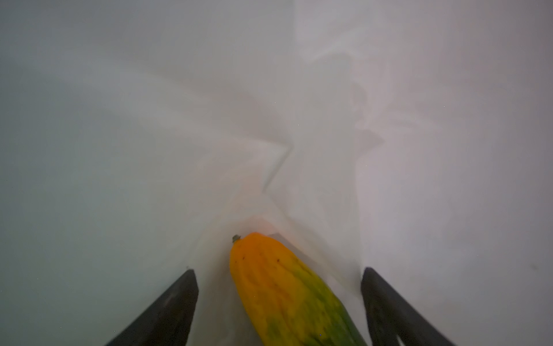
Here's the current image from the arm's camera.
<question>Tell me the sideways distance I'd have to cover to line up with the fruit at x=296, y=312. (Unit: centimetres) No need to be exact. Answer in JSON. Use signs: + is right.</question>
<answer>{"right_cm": 1}</answer>
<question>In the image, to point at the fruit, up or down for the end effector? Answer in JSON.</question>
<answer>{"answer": "down"}</answer>
